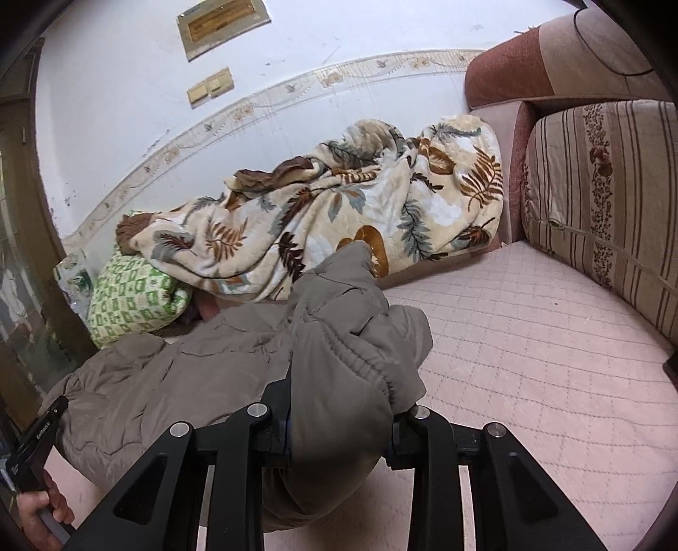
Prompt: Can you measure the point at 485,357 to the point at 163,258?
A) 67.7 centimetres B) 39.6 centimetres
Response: A)

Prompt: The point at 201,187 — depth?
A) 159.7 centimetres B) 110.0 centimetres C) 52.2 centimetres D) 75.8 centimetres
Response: D)

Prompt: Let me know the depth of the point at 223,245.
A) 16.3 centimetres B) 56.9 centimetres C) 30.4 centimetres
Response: B)

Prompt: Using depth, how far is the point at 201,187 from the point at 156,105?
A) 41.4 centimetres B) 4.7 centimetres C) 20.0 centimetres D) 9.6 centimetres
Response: A)

